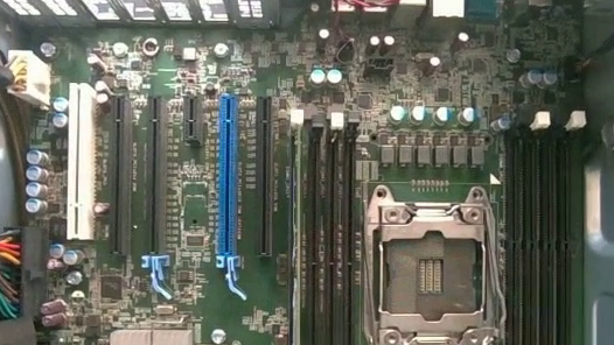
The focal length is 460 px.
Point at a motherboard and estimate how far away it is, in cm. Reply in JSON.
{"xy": [321, 205], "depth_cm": 26.6}
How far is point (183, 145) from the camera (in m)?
0.268
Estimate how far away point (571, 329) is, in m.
0.266
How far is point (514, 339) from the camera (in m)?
0.264
